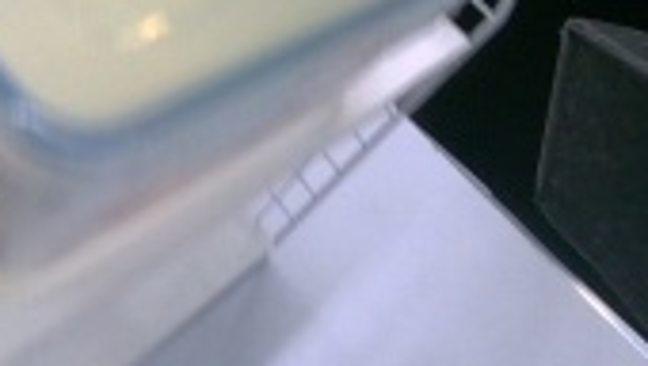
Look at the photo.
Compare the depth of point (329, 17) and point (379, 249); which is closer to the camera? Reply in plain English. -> Point (329, 17), it seems.
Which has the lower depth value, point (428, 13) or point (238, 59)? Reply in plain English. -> Point (238, 59) is closest.
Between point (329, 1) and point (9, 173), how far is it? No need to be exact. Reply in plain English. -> It's about 4 inches.
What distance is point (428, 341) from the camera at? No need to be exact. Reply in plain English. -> I'd say 23 inches.
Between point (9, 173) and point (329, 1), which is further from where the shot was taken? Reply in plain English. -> Point (329, 1) is deeper.
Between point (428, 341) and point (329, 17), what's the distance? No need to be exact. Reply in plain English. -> That's roughly 15 inches.
